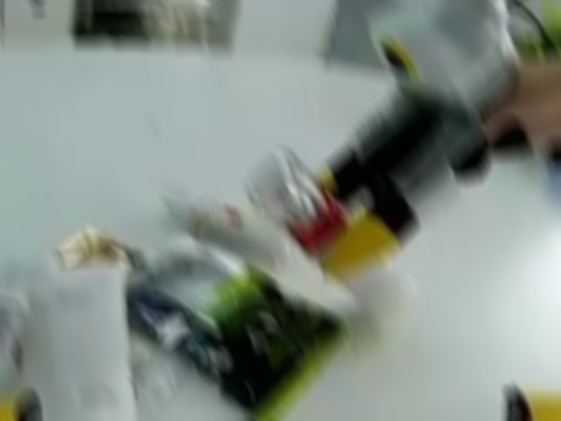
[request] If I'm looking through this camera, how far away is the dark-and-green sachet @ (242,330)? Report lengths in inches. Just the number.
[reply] 11.9
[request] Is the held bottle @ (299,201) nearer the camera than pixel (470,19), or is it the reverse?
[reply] pixel (470,19)
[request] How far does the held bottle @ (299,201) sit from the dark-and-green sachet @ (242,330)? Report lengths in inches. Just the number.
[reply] 4.1
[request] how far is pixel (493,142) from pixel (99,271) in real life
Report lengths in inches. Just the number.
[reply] 11.1
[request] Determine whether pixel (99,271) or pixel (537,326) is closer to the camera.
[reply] pixel (99,271)
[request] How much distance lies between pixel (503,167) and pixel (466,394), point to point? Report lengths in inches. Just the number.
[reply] 26.4
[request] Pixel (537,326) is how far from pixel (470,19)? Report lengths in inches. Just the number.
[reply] 12.6
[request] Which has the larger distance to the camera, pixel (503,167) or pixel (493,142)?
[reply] pixel (503,167)
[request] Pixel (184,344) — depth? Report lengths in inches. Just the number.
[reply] 10.9
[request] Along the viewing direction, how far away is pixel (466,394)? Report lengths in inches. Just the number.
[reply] 11.4
